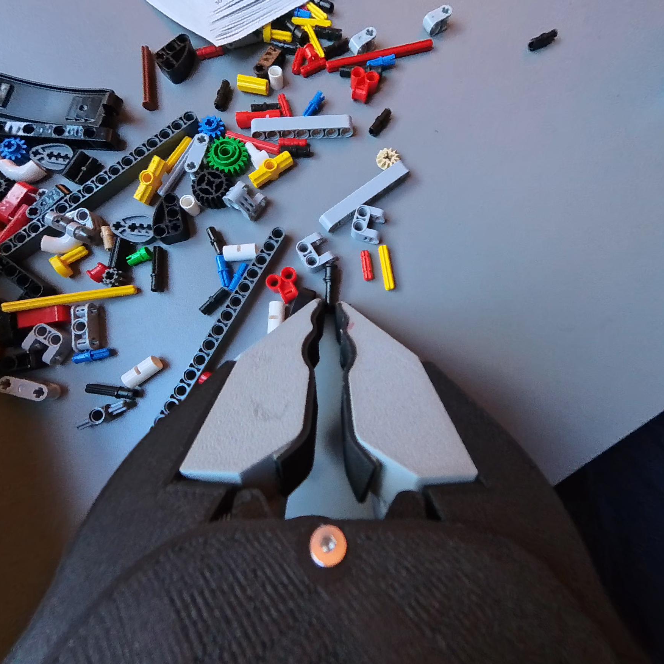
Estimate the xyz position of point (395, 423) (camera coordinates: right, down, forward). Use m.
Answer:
(0.016, 0.023, 0.076)

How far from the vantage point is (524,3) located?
7.31 inches

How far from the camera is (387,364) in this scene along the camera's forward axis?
0.308 ft

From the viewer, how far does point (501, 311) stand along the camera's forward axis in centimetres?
15.6

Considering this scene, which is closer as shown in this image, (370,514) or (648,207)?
(370,514)

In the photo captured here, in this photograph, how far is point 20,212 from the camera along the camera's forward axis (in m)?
0.15

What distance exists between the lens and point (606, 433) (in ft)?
0.48

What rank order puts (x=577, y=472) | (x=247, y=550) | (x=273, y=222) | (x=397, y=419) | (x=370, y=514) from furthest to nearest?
(x=577, y=472) → (x=273, y=222) → (x=370, y=514) → (x=397, y=419) → (x=247, y=550)

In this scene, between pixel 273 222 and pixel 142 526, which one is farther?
pixel 273 222

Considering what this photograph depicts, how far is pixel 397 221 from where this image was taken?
16.3cm

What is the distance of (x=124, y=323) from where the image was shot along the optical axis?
15.3 centimetres

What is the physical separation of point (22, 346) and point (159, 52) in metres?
0.17

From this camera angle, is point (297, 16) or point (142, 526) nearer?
point (142, 526)

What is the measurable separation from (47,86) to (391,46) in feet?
0.65

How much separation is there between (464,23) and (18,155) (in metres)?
0.26

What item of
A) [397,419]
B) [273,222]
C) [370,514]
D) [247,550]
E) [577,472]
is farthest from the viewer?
[577,472]

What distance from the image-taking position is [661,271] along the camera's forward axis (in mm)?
159

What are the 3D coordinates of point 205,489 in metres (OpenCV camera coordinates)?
(-0.026, 0.032, 0.062)

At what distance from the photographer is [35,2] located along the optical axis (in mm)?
183

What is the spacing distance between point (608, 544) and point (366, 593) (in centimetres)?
24.4

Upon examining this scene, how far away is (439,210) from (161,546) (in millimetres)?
175

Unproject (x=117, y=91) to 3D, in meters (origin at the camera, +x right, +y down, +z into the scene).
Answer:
(-0.122, -0.137, 0.174)

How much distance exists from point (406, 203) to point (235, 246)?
0.305 feet
